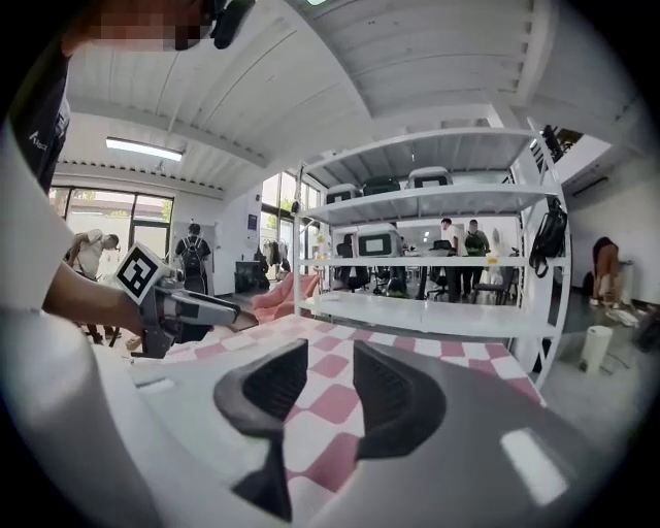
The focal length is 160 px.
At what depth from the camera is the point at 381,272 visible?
13.354ft

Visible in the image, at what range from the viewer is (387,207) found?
1.171 meters

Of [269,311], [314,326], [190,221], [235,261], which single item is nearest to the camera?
[314,326]

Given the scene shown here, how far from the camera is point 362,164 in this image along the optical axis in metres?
1.227

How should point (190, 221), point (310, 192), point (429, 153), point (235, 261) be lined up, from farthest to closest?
point (310, 192), point (235, 261), point (190, 221), point (429, 153)

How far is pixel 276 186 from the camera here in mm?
5326

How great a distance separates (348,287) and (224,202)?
4.022 metres

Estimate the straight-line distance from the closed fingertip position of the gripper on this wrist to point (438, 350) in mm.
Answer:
430

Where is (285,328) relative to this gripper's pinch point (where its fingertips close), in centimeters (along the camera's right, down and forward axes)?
(-15.5, 18.4, 44.2)

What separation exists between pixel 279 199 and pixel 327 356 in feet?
19.749

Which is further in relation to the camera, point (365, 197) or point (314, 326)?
point (365, 197)

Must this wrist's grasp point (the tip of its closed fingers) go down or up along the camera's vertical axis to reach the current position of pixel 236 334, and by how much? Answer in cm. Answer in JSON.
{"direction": "down", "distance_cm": 18.9}

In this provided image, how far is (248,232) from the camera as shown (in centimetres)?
436.2

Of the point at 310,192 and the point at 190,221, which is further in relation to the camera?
the point at 310,192

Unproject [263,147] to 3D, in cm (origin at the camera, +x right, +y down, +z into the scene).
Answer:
(-111.1, -200.7, 217.9)

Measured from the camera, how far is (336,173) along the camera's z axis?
139.2 centimetres

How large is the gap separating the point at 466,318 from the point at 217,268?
4711 millimetres

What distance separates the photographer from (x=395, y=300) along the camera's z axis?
1.395 metres

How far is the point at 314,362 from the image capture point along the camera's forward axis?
34.7 cm

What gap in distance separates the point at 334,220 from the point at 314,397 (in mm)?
1543

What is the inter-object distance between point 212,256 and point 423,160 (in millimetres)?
4361

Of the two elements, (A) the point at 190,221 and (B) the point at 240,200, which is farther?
(B) the point at 240,200

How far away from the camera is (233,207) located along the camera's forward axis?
12.856 ft

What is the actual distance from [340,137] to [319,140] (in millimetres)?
358

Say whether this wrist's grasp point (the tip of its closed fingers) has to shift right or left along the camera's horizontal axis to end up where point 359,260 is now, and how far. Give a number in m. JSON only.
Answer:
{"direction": "right", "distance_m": 0.214}

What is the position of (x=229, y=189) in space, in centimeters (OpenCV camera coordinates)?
(-258.3, -198.5, 342.7)

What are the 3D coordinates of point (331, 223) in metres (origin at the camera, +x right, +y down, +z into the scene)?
(0.035, -0.480, 1.741)
